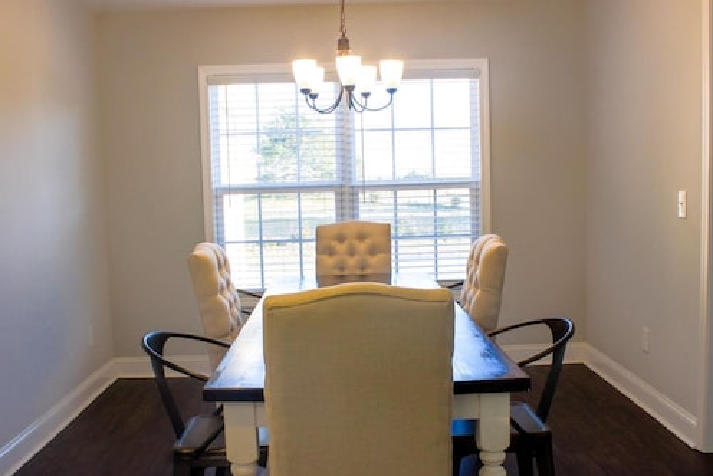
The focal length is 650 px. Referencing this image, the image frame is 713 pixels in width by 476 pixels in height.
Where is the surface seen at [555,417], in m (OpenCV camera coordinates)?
(1.05, 0.95, 3.47)

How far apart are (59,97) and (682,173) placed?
10.9 feet

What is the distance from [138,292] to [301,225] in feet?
3.87

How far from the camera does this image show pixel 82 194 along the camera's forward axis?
394 cm

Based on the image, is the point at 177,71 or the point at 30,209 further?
the point at 177,71

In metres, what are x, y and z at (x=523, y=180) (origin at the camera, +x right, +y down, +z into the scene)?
(1.11, -0.38, 4.38)

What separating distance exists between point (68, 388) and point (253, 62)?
2.29 m

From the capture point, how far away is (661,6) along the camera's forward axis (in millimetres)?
3308

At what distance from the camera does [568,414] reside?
138 inches

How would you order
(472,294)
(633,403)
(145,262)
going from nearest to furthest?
1. (472,294)
2. (633,403)
3. (145,262)

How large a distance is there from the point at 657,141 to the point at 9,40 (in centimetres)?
327

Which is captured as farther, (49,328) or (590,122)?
(590,122)

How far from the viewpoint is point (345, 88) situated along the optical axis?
2.72 m

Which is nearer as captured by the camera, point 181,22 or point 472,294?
point 472,294

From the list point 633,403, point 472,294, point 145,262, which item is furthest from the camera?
point 145,262

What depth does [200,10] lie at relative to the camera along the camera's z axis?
4226mm

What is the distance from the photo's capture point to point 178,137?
14.0 ft

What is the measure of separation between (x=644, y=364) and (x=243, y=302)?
247cm

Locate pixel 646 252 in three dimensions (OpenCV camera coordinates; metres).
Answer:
(1.57, 0.08, 3.57)

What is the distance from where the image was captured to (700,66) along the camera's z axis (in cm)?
296

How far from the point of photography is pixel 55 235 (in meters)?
3.54

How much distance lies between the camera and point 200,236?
4.33 m

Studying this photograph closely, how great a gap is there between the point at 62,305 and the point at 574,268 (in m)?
3.22
